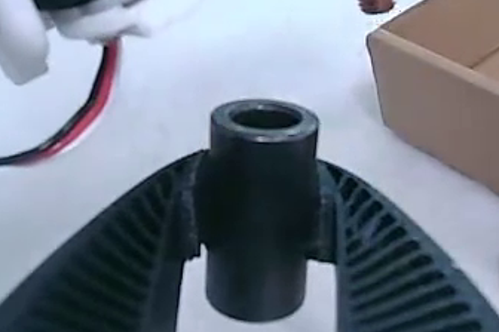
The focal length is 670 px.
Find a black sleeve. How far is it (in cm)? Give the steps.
Pixel: (260, 209)
Edges: (257, 100), (257, 322)
Size in the image = 322 - 100 = 222 px
Actual size ≈ 4.0 cm
Distance from the camera = focal length · actual size / size in the image = 670 · 4.0 / 222 = 12.1 cm
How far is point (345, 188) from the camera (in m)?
0.118
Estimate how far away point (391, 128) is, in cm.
24.4
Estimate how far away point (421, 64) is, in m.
0.208
